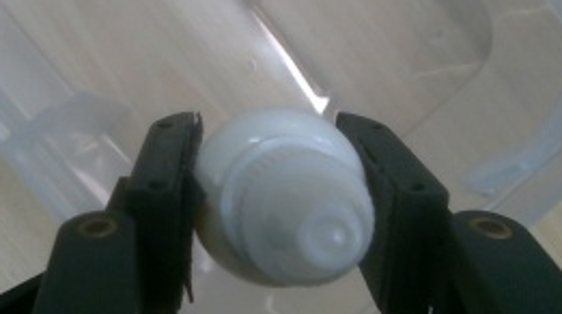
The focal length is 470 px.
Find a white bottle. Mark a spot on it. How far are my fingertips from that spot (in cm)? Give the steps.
Where the fingertips would meet: at (258, 145), depth: about 11.2 cm
White bottle: at (283, 194), depth: about 7.4 cm
Ahead = object depth - fingertip depth = 7.4 - 11.2 = -3.8 cm
Right of the fingertips: about 0.1 cm
Down from the fingertips: about 0.6 cm
Straight-line distance = sqrt(ahead^2 + right^2 + down^2) = sqrt((-3.8)^2 + 0.1^2 + 0.6^2) = 3.8 cm
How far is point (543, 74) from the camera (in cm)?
22.8
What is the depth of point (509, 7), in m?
0.227
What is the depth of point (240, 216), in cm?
7.7
